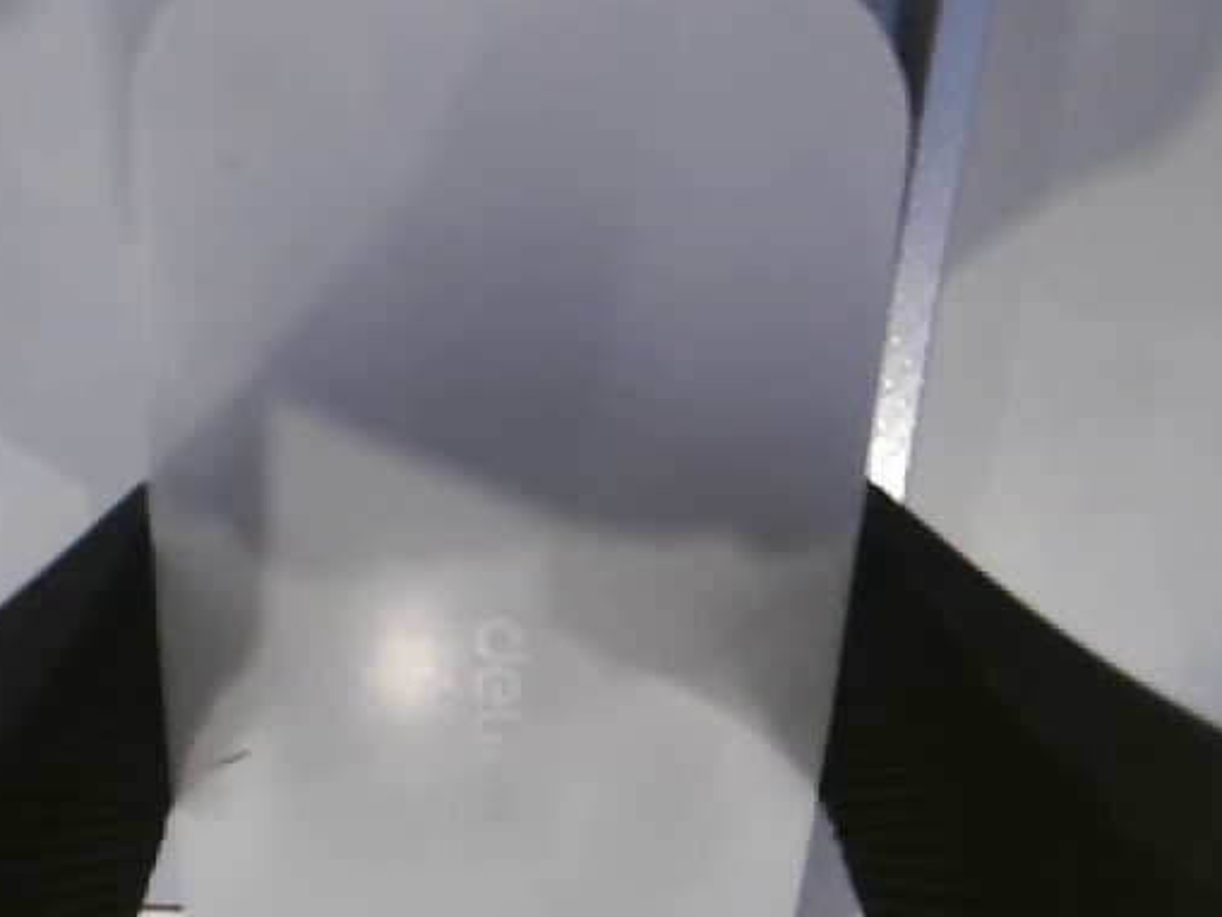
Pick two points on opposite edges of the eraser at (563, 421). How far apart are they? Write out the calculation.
Actual size ~ 5.7 cm
Edges: (174, 421), (867, 421)
Size in the image = 867 - 174 = 693 px
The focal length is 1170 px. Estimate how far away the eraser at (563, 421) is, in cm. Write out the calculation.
Distance = focal length * actual size / size in the image = 1170 * 5.7 / 693 = 9.6 cm
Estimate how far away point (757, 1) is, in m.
0.088
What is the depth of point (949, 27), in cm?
11.9
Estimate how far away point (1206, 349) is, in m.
0.139
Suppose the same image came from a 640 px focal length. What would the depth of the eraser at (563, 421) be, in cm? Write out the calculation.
Distance = focal length * actual size / size in the image = 640 * 5.7 / 693 = 5.3 cm
